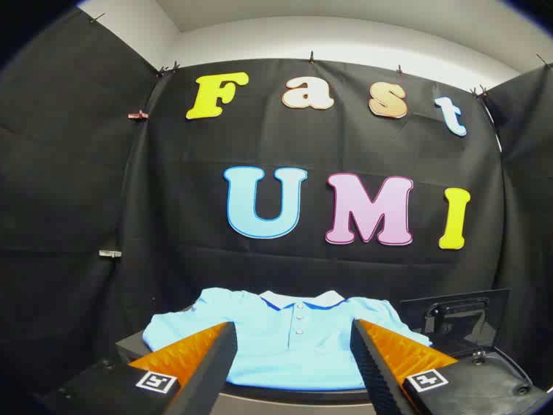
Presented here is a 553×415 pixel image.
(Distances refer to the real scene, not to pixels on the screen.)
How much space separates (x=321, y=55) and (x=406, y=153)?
2.290ft

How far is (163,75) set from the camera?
922 millimetres

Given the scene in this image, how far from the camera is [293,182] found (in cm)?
86.3

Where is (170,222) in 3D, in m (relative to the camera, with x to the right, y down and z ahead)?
(-0.422, 0.064, 0.870)

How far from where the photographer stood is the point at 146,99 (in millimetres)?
876

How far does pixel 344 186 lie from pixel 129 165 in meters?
0.90

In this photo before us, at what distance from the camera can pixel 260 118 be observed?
2.909 ft

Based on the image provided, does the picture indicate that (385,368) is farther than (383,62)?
No

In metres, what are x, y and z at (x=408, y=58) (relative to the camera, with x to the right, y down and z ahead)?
(0.707, -0.994, 0.894)

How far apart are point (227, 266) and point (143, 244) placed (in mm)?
372

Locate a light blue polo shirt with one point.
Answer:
(290,345)

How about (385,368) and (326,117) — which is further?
(326,117)

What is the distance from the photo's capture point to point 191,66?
3.066 feet

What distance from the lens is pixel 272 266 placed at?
2.767 ft

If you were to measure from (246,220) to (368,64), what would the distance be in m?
1.04

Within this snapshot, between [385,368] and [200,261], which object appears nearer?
[385,368]

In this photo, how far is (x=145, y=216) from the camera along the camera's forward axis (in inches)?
33.74

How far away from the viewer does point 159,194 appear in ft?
2.88

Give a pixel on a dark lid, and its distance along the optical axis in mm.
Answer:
(456,312), 369 mm
